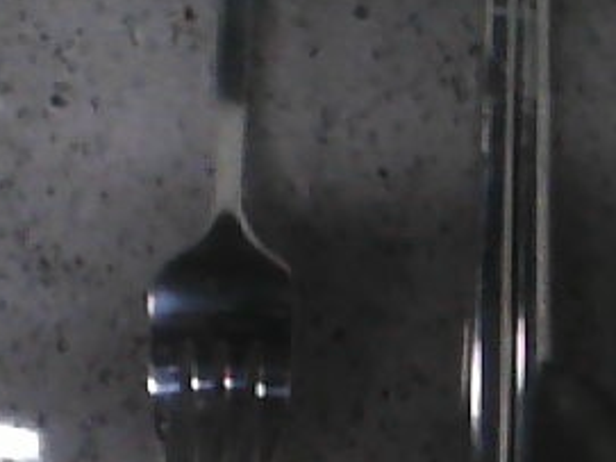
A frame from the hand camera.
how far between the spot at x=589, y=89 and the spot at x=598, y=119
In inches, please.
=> 0.2 in.
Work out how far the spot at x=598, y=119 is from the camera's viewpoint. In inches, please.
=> 7.8 in.
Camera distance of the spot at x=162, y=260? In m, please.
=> 0.194 m.
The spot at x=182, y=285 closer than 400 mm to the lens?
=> Yes.
